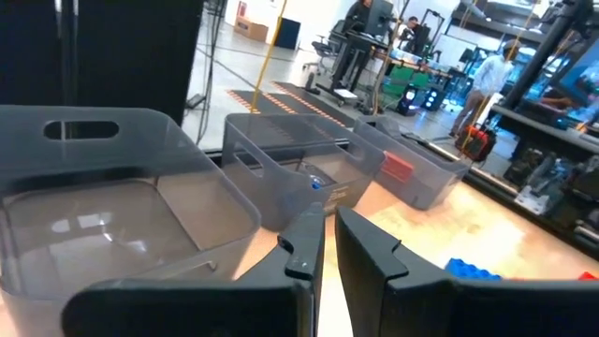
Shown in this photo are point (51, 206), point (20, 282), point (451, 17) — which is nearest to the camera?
point (20, 282)

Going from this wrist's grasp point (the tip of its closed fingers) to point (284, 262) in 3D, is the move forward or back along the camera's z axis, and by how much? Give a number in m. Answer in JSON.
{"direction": "back", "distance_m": 0.044}

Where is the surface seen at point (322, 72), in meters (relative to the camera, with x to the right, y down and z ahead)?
(0.344, -1.669, 5.125)

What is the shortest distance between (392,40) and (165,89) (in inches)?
143.49

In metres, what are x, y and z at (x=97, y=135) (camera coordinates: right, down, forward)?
(-0.199, -0.035, 0.293)

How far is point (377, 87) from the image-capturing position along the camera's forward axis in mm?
4658

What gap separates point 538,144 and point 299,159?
3.374 ft

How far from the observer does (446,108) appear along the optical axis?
469.2cm

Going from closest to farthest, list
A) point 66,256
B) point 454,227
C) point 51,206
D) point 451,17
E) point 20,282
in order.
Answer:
point 20,282 < point 66,256 < point 51,206 < point 454,227 < point 451,17

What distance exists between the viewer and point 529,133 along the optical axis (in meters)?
1.090

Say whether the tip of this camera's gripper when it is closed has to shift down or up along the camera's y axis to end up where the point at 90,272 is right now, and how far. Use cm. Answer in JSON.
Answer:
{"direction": "down", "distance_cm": 5.8}

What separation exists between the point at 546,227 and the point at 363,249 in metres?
0.732

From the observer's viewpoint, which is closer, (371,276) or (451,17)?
(371,276)

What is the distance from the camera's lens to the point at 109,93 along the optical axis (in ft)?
3.805

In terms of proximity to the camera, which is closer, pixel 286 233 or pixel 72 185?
pixel 286 233

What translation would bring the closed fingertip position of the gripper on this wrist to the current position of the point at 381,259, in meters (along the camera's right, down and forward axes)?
(0.007, 0.001, -0.043)

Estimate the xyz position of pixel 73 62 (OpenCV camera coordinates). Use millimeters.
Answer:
(-768, -366, 1007)

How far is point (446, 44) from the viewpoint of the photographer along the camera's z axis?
4.239 meters

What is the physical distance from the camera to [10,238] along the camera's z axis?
9.03 inches

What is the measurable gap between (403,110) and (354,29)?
4.907 feet

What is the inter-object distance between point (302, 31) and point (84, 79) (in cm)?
458.9

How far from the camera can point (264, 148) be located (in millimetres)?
437

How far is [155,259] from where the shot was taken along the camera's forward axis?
0.846 ft

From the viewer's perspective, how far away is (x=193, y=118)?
2.488 meters

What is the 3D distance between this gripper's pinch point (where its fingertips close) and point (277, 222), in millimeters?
226

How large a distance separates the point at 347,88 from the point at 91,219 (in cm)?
488.6
